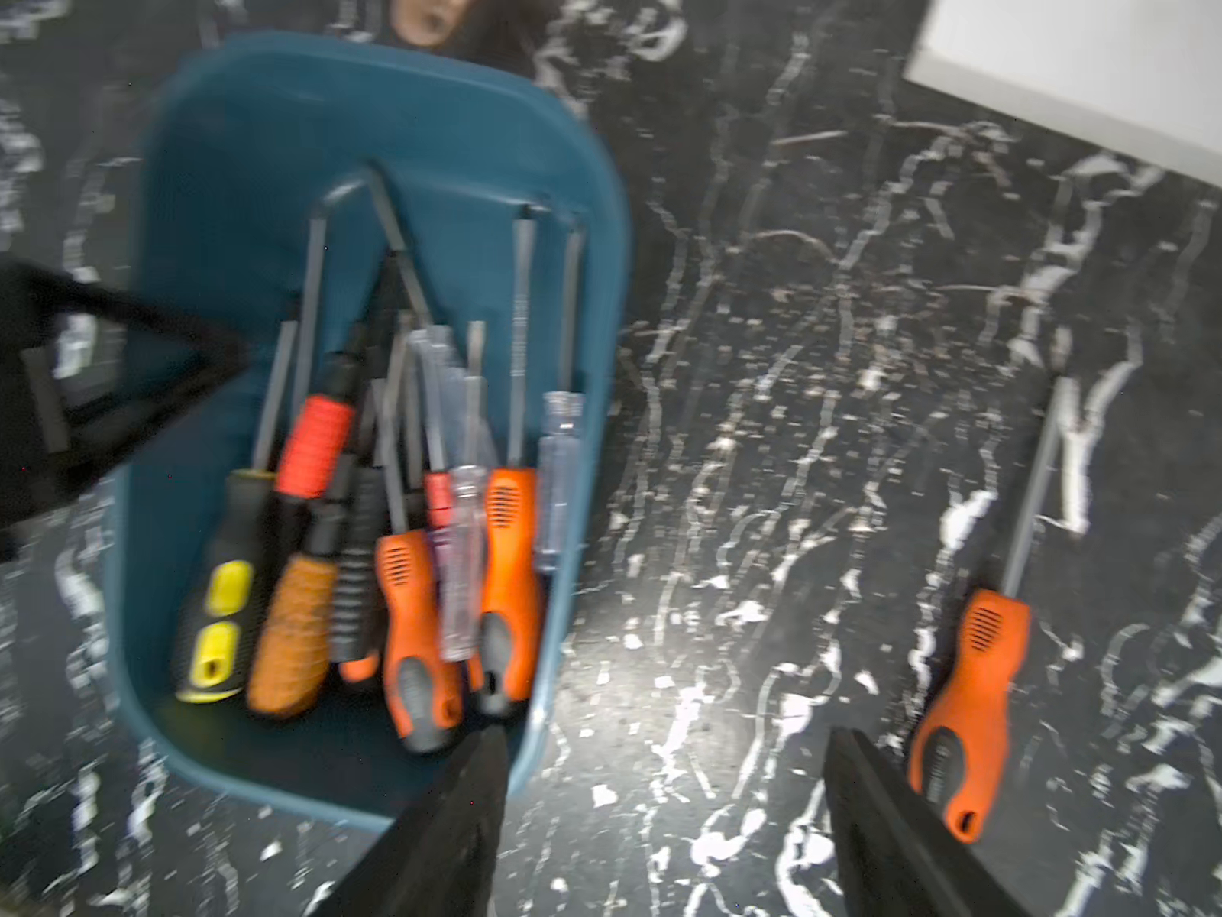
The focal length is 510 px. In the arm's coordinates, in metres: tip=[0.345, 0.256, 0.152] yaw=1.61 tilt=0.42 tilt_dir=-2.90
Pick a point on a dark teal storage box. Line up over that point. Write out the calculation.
Dark teal storage box: at (217, 158)
Where the gripper would land: (700, 566)
Gap right in the image: about -0.174 m
Gap up in the image: about 0.148 m
Image right, in the arm's axes = (cos(yaw), sin(yaw)) = (cos(1.61), sin(1.61)) = (-0.039, 0.999)
Image up, in the arm's axes = (-sin(yaw), cos(yaw)) = (-0.999, -0.039)
Move = gap right * image right + gap up * image up = -0.174 * (-0.039, 0.999) + 0.148 * (-0.999, -0.039) = (-0.141, -0.180) m
New position = tip + move = (0.345, 0.256) + (-0.141, -0.180) = (0.204, 0.076) m
Length of the move = sqrt((-0.141)^2 + (-0.180)^2) = 0.229 m
Lined up to begin with (within 0.02 m)? 0.229 >= 0.02, so no
